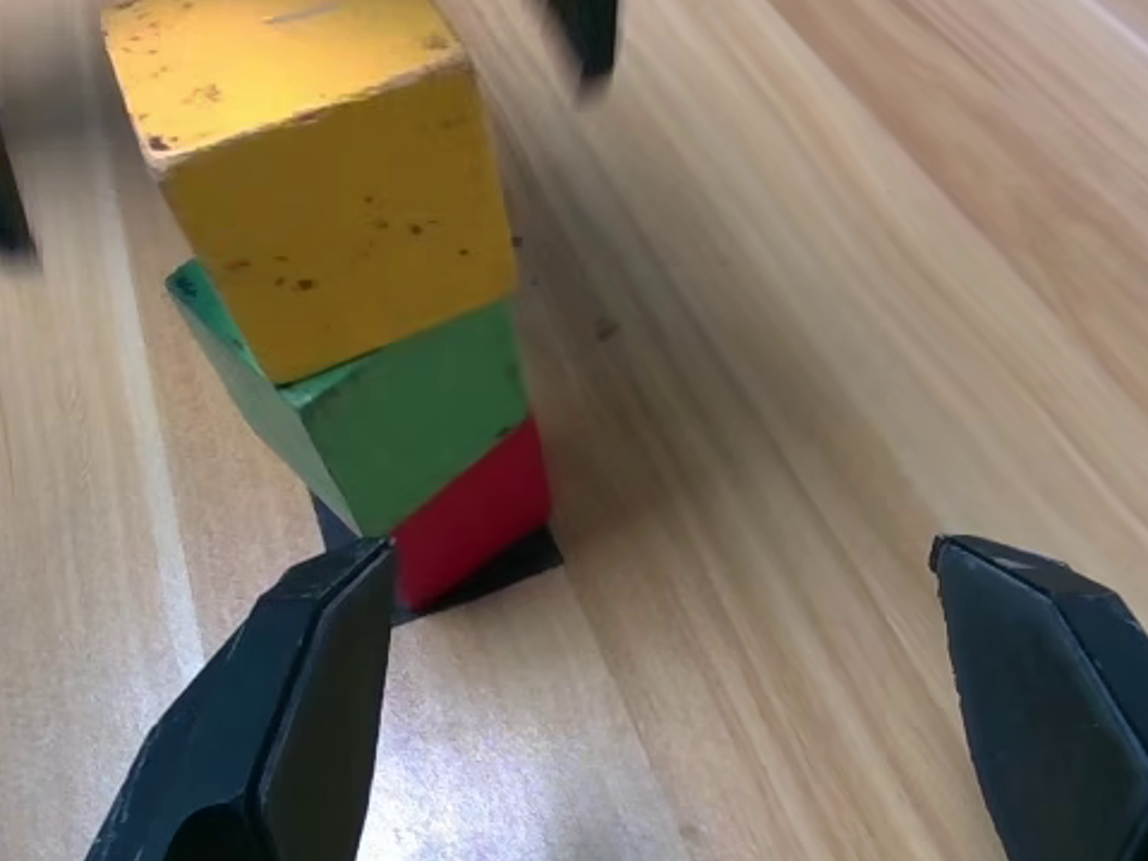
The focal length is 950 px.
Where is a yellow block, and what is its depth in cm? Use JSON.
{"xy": [300, 92], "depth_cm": 11.1}
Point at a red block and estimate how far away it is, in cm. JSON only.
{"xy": [497, 500], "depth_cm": 19.1}
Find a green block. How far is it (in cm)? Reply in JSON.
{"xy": [379, 428], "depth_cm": 15.1}
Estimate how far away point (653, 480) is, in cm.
21.5
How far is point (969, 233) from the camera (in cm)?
24.8
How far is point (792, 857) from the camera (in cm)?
16.9
